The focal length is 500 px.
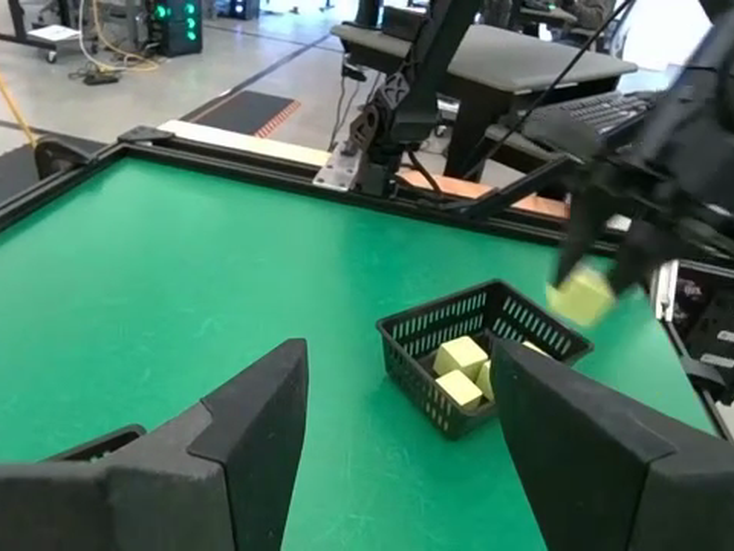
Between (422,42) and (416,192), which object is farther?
(416,192)

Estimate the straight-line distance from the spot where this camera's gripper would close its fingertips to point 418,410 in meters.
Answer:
0.309

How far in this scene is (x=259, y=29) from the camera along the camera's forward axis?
17.564 ft

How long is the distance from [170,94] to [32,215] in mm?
3373

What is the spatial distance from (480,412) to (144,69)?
4366mm

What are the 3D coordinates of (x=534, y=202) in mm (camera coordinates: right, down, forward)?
(254, -110, 760)

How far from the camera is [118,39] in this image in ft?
13.851

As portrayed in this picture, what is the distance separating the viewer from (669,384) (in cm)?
47.4

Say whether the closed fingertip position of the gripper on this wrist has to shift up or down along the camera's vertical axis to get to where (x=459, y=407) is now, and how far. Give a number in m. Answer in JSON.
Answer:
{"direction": "down", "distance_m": 0.075}

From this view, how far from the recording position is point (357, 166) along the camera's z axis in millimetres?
746

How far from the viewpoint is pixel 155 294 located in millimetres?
473

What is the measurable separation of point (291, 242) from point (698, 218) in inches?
15.78

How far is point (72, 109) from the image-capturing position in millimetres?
3035

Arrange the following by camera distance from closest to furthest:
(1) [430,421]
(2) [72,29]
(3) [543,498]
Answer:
(3) [543,498], (1) [430,421], (2) [72,29]

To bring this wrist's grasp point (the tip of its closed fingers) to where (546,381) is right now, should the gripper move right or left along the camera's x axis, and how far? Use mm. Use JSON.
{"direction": "right", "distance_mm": 23}

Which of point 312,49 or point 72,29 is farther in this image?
point 312,49

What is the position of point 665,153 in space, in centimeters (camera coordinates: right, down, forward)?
(18.1, -7.4, 30.4)

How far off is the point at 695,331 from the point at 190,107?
10.974ft

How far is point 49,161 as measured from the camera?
2.085 feet

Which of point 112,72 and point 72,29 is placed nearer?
point 112,72

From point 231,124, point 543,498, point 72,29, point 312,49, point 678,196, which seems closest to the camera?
point 543,498

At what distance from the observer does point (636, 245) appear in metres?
0.340

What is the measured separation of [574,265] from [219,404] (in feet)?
1.070

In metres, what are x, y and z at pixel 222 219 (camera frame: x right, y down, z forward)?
(-0.178, -0.068, 0.604)

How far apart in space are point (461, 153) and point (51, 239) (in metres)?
0.676

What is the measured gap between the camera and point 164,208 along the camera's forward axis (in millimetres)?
603

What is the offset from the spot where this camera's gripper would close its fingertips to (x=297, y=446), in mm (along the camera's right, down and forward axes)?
(-20, 12, -17)
